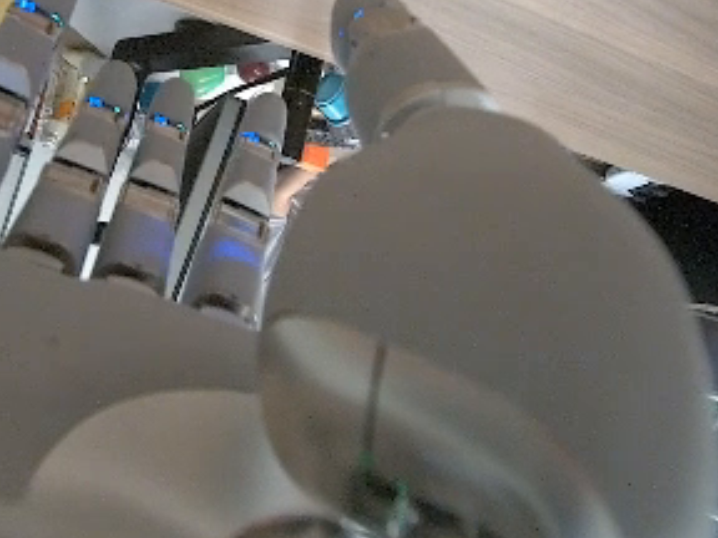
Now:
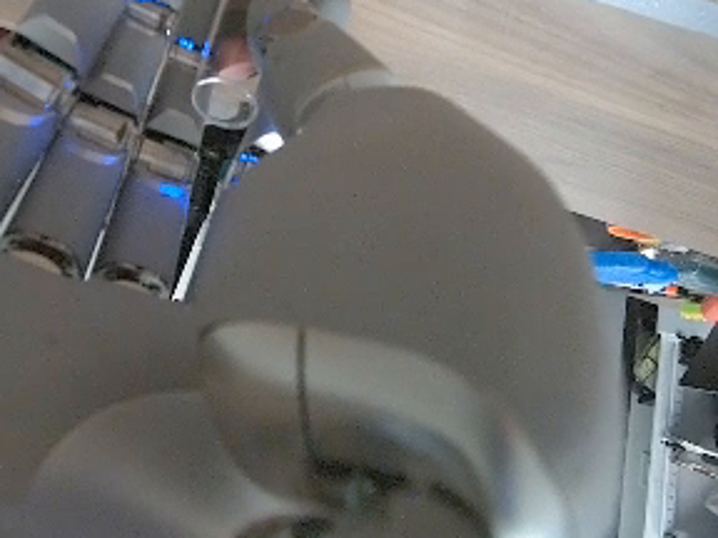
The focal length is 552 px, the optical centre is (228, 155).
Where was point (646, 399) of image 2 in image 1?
hidden
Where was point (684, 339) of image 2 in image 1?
hidden
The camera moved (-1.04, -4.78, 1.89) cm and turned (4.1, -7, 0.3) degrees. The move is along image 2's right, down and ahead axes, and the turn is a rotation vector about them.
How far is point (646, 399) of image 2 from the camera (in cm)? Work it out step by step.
Same point in image 1: hidden, so can't triangulate
Estimated depth ~ 203.7 cm
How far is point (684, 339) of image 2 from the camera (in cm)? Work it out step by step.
Same point in image 1: hidden, so can't triangulate
Estimated depth ~ 198.1 cm
